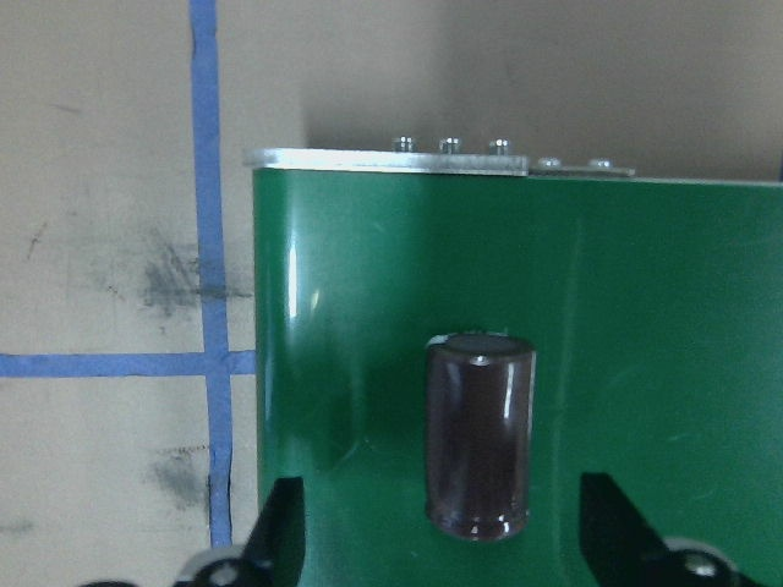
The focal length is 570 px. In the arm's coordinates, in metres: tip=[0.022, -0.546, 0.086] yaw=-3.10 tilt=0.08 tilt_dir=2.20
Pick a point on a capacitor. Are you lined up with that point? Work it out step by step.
Capacitor: pixel (480, 437)
Spot straight below the gripper: (434, 478)
Error right in the image ≈ 0.014 m
Error up in the image ≈ 0.015 m
Image right, in the arm's axes = (cos(yaw), sin(yaw)) = (cos(-3.10), sin(-3.10)) = (-0.999, -0.042)
Image up, in the arm's axes = (-sin(yaw), cos(yaw)) = (0.042, -0.999)
Move = error right × image right + error up × image up = 0.014 × (-0.999, -0.042) + 0.015 × (0.042, -0.999) = (-0.013, -0.016) m
Goal = tip + move = (0.022, -0.546) + (-0.013, -0.016) = (0.009, -0.562) m
Distance to move = √((-0.013)² + (-0.016)²) = 0.021 m
Lined up (within 0.02 m)? 0.021 ≥ 0.02, so no
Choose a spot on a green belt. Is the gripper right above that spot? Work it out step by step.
Green belt: pixel (660, 318)
Spot straight below the gripper: (434, 478)
Error right in the image ≈ 0.073 m
Error up in the image ≈ 0.046 m
Image right, in the arm's axes = (cos(yaw), sin(yaw)) = (cos(-3.10), sin(-3.10)) = (-0.999, -0.042)
Image up, in the arm's axes = (-sin(yaw), cos(yaw)) = (0.042, -0.999)
Move = error right × image right + error up × image up = 0.073 × (-0.999, -0.042) + 0.046 × (0.042, -0.999) = (-0.071, -0.049) m
Goal = tip + move = (0.022, -0.546) + (-0.071, -0.049) = (-0.049, -0.595) m
Distance to move = √((-0.071)² + (-0.049)²) = 0.086 m
Lined up (within 0.02 m)? 0.086 ≥ 0.02, so no
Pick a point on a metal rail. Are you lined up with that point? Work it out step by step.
Metal rail: pixel (403, 158)
Spot straight below the gripper: (434, 478)
Error right in the image ≈ -0.008 m
Error up in the image ≈ 0.095 m
Image right, in the arm's axes = (cos(yaw), sin(yaw)) = (cos(-3.10), sin(-3.10)) = (-0.999, -0.042)
Image up, in the arm's axes = (-sin(yaw), cos(yaw)) = (0.042, -0.999)
Move = error right × image right + error up × image up = -0.008 × (-0.999, -0.042) + 0.095 × (0.042, -0.999) = (0.012, -0.095) m
Goal = tip + move = (0.022, -0.546) + (0.012, -0.095) = (0.034, -0.641) m
Distance to move = √(0.012² + (-0.095)²) = 0.096 m
Lined up (within 0.02 m)? 0.096 ≥ 0.02, so no
